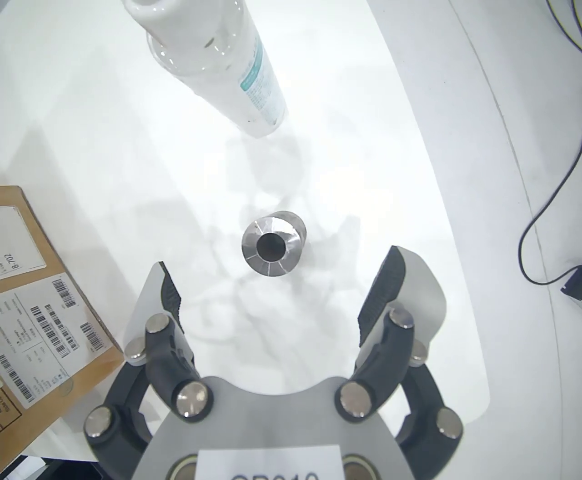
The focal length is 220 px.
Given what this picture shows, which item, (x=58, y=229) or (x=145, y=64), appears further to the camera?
(x=58, y=229)

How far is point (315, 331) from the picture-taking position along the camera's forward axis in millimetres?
193

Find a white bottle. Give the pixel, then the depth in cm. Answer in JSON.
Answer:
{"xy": [217, 59], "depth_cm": 7.2}

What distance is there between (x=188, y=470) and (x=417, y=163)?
0.182 metres

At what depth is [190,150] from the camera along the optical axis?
17.2cm

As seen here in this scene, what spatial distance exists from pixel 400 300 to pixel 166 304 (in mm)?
92

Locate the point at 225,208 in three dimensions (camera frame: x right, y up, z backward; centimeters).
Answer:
(-4.8, 2.3, -17.9)

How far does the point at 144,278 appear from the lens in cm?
21.1

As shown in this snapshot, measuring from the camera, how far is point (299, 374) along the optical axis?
0.681ft

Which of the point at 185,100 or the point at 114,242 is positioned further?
the point at 114,242

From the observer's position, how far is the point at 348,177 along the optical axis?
156 millimetres

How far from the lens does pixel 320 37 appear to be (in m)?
0.136

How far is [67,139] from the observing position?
192mm

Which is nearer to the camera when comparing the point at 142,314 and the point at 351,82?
the point at 142,314

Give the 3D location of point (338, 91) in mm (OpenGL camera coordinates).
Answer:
(37, 99, -143)

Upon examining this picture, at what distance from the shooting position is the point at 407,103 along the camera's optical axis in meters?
0.137

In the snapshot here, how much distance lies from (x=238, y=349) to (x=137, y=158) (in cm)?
19.6

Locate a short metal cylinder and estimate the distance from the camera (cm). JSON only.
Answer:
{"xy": [272, 247], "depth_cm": 13.1}

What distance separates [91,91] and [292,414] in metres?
0.271
